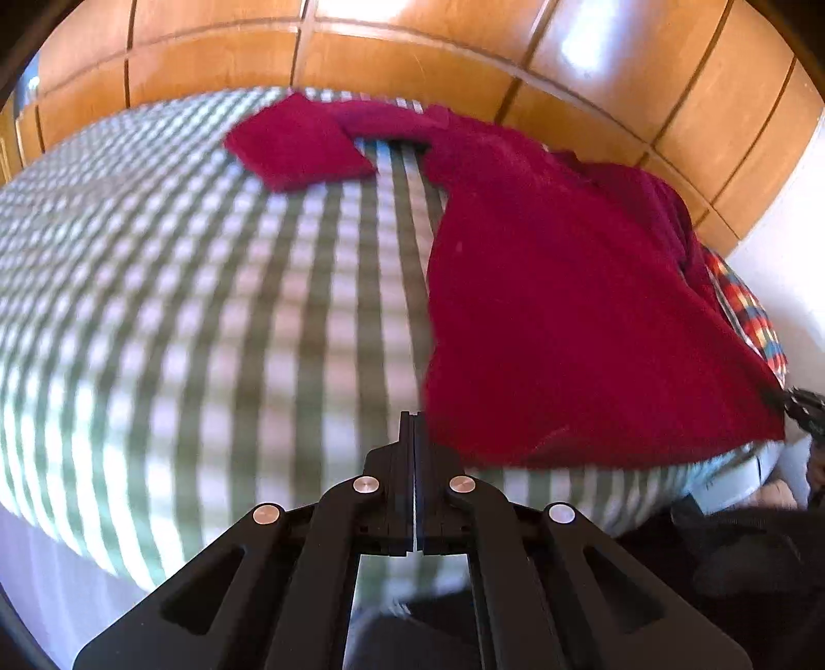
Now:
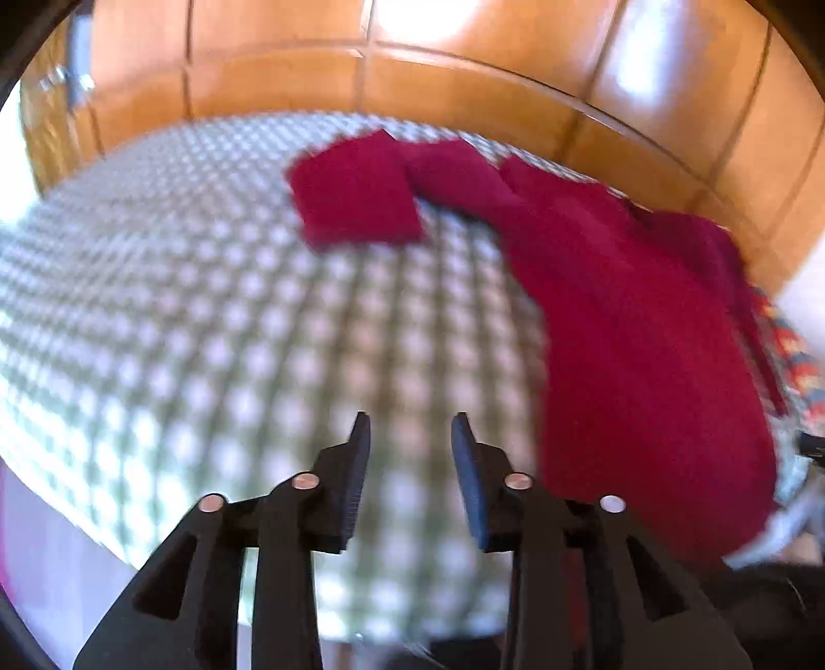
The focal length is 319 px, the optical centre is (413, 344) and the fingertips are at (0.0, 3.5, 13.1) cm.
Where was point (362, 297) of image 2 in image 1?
[293, 244]
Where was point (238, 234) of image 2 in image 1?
[172, 204]
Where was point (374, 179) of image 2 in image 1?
[309, 128]
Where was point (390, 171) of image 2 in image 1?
[323, 120]
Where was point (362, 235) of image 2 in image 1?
[300, 179]
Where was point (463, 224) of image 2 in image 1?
[395, 157]
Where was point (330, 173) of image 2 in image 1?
[265, 130]
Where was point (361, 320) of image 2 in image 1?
[292, 261]
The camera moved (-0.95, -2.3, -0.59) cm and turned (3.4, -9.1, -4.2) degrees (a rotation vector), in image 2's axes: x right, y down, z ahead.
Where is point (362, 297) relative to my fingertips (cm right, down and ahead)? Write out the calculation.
In image 1: (293, 244)
Lens distortion: too large to triangulate
Depth by eye ≈ 20.9 cm
Right of the camera = (x − centre x) × depth / focal length = (362 − 413) × 20.9 / 319 = -3.3 cm
Down from the camera = (y − centre y) × depth / focal length = (297 − 344) × 20.9 / 319 = -3.1 cm
Offset = (right, down, depth) − fingertips = (-3.3, -3.1, 20.9) − (0.0, 3.5, 13.1) = (-3.3, -6.6, 7.8) cm
Is that point where the fingertips would close? no
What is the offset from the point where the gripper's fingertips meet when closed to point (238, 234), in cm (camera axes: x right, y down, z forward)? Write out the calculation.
In image 1: (172, 204)
Lens distortion: too large to triangulate
Depth by eye ≈ 22.9 cm
Right of the camera ≈ -14.8 cm
Down from the camera ≈ -9.3 cm
Offset = (right, down, depth) − fingertips = (-14.8, -9.3, 22.9) − (0.0, 3.5, 13.1) = (-14.8, -12.8, 9.8) cm
Is that point where the fingertips would close? no
